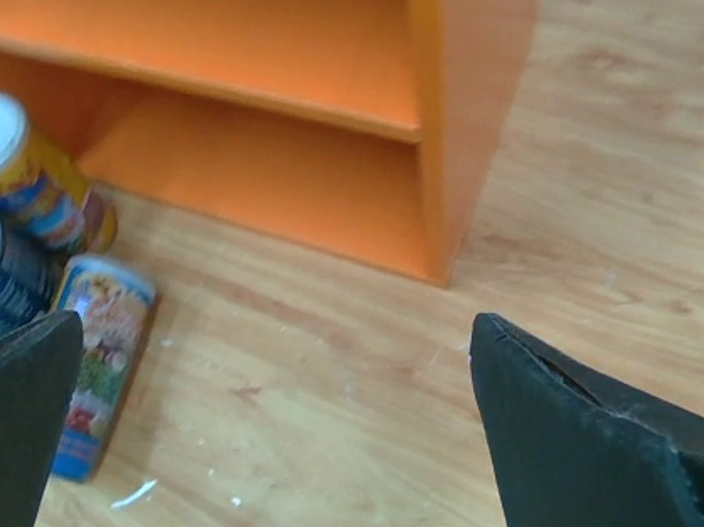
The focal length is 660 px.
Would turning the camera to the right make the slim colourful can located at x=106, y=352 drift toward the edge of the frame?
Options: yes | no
yes
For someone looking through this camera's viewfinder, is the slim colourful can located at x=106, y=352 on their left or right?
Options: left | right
left
